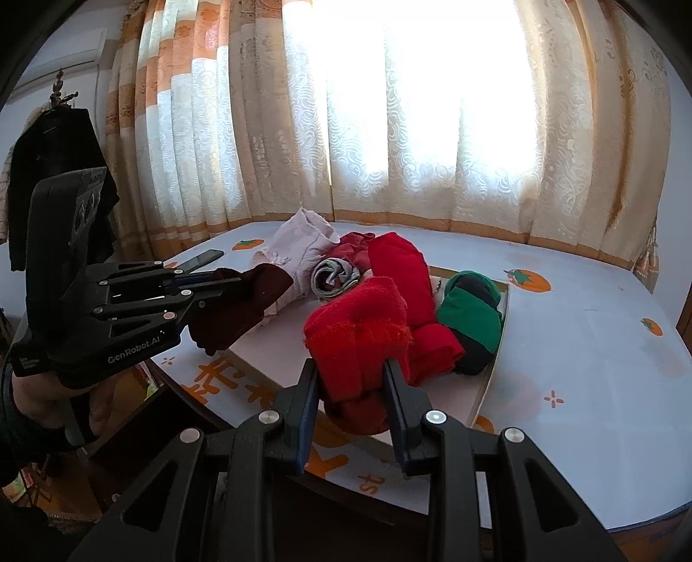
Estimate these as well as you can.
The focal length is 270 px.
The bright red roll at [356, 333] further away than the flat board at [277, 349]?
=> No
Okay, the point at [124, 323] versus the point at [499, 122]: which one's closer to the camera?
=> The point at [124, 323]
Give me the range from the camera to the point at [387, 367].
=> Around 10.0 cm
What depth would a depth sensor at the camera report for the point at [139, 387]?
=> Around 107.9 cm
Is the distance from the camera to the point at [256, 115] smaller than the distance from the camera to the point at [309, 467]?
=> No
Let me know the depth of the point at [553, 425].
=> Around 14.7 cm
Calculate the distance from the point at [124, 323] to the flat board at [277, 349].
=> Around 17.5 cm
